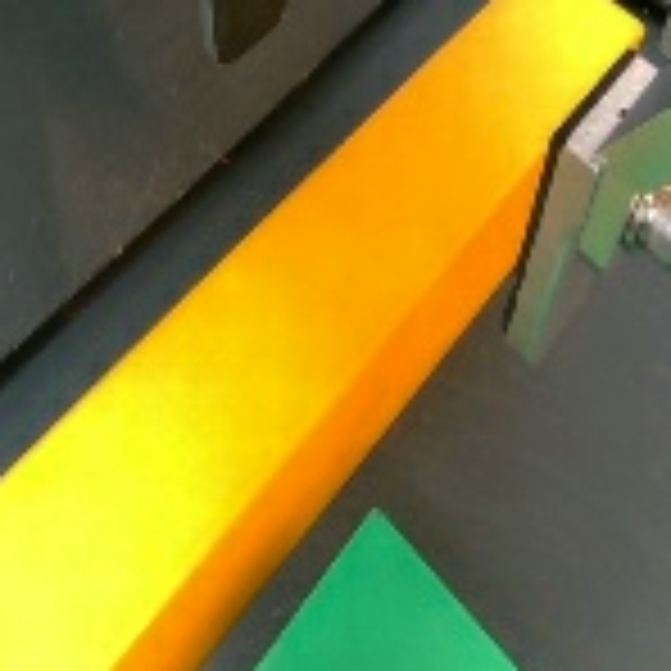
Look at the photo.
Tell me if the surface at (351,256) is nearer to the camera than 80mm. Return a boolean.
False
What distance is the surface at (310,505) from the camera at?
The depth is 165mm.
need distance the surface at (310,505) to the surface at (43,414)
About 73mm apart.
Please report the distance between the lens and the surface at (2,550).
Estimated at 130mm.
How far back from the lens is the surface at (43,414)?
It's 183mm away.
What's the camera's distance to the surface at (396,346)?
The camera is 159mm from the surface at (396,346).
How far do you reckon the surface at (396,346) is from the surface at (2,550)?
It's about 85mm.
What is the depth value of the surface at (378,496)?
Close to 177mm.
